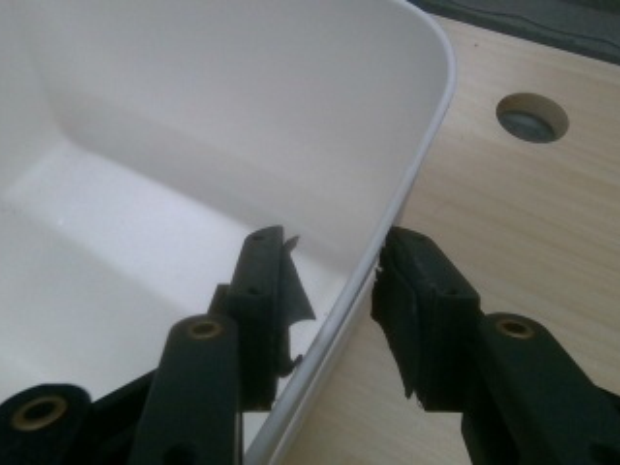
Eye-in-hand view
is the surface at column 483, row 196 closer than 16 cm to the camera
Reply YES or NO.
NO
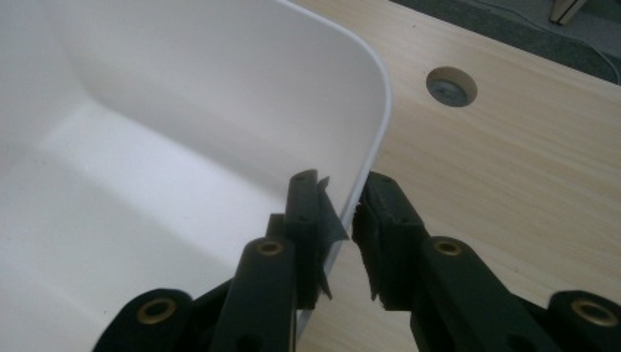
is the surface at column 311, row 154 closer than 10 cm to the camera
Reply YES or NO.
NO
